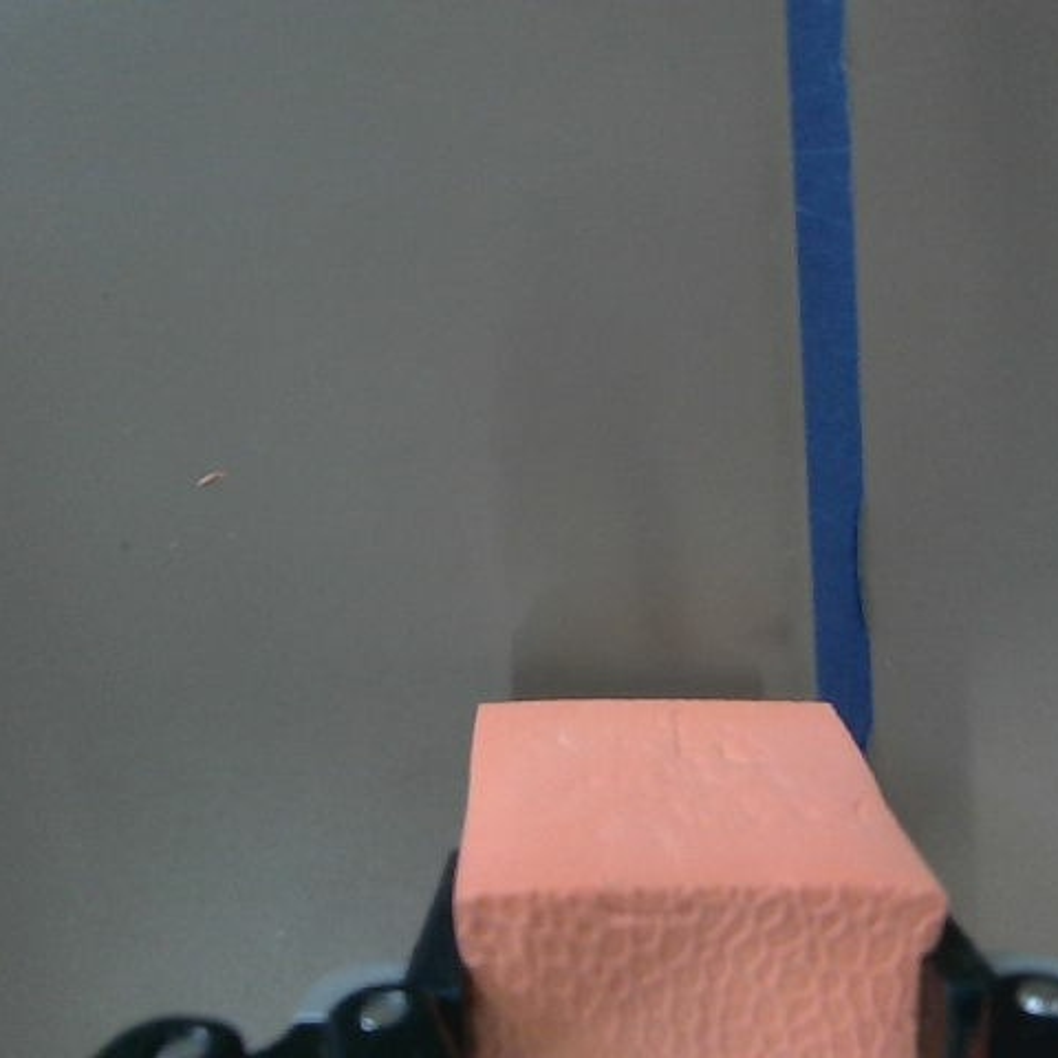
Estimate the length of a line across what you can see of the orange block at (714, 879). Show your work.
Physical size: about 5.6 cm
Edge pixels: (457, 879), (933, 879)
Size in the image = 933 - 457 = 476 px
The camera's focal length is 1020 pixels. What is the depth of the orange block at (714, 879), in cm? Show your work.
Distance = focal length * physical size / size in the image = 1020 * 5.6 / 476 = 12.0 cm
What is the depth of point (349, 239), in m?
0.172
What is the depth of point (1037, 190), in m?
0.169
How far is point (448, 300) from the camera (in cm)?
17.3
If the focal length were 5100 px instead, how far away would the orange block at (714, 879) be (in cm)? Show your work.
Distance = focal length * physical size / size in the image = 5100 * 5.6 / 476 = 60.0 cm
